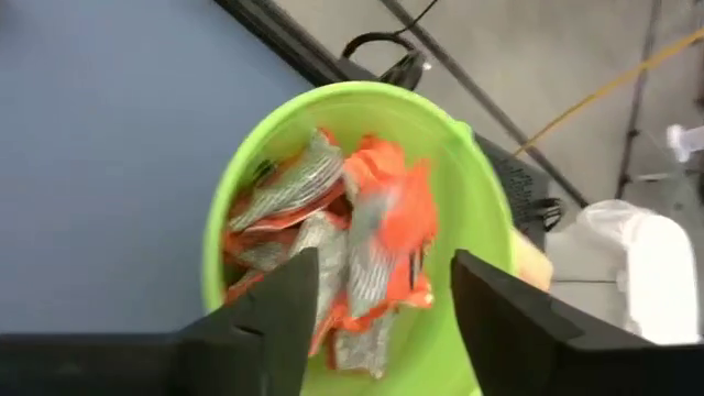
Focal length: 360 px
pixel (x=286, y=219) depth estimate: 16 cm
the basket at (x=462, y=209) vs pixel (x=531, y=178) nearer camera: the basket at (x=462, y=209)
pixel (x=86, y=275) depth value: 18 cm
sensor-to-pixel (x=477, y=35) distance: 176 cm
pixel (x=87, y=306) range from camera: 18 cm
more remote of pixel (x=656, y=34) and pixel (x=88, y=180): pixel (x=656, y=34)
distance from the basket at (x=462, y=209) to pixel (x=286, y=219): 10 cm
